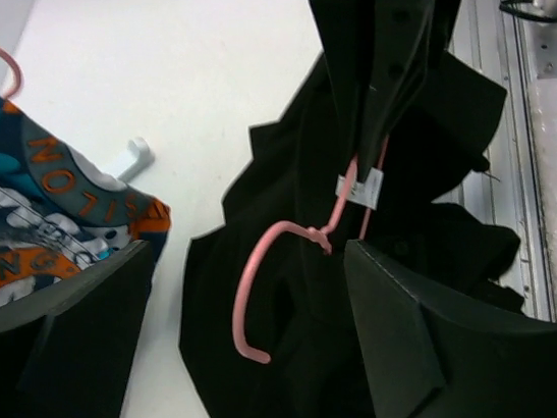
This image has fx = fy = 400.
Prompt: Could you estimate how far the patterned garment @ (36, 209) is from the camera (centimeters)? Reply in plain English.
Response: Relative to the camera, the patterned garment @ (36, 209) sits at a depth of 25.7 centimeters.

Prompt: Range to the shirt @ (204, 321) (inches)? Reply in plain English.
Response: Along the camera's viewing axis, the shirt @ (204, 321) is 16.2 inches out.

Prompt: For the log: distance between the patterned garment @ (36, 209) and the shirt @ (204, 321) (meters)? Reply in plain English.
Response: The segment joining the patterned garment @ (36, 209) and the shirt @ (204, 321) has a length of 0.211 meters.

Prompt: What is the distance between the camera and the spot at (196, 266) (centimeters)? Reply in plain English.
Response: The camera is separated from the spot at (196, 266) by 44.6 centimeters.

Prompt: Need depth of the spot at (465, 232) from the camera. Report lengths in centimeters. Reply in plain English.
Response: The spot at (465, 232) lies at roughly 37.3 centimeters from the camera.

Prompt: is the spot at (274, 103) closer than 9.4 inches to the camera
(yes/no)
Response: No.

